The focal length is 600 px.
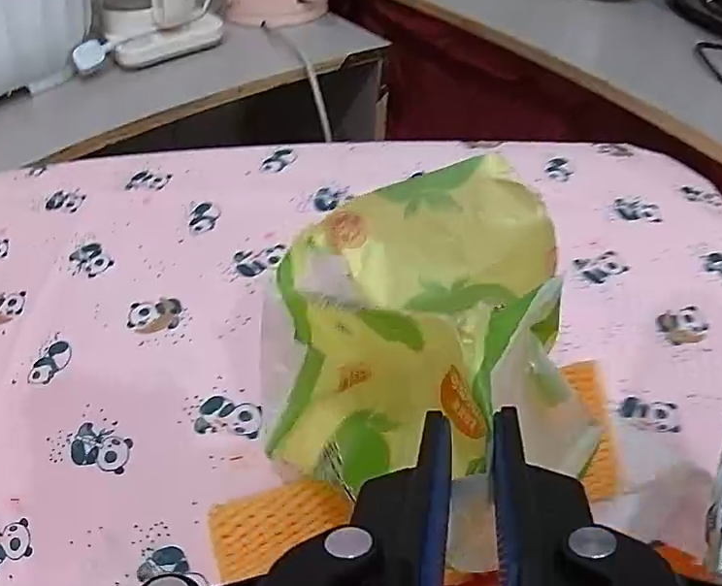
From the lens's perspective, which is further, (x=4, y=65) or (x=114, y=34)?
(x=114, y=34)

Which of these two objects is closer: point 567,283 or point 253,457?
point 253,457

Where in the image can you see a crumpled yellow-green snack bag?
(416, 312)

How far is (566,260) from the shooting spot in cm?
37.5

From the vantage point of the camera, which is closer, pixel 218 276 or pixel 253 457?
pixel 253 457

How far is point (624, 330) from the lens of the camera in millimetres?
332

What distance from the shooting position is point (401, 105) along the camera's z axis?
862mm

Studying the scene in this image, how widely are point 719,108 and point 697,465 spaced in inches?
15.90

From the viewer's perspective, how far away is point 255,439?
28.6 cm

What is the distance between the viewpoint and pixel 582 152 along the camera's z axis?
0.47 m

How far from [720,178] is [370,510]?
1.668 feet

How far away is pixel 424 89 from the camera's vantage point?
79.1 cm

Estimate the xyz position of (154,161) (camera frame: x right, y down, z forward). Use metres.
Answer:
(-0.171, -0.104, 0.461)

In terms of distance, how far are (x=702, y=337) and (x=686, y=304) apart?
2.8cm

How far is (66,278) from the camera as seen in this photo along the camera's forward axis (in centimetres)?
36.7

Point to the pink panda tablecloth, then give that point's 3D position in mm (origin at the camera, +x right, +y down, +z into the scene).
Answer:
[14,419], at (-198, 70, 290)

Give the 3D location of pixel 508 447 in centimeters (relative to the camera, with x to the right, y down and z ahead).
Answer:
(2.6, 2.8, 10.3)

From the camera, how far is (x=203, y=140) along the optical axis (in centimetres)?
62.3

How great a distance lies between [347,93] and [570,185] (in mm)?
385

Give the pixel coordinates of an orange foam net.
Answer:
(266, 516)
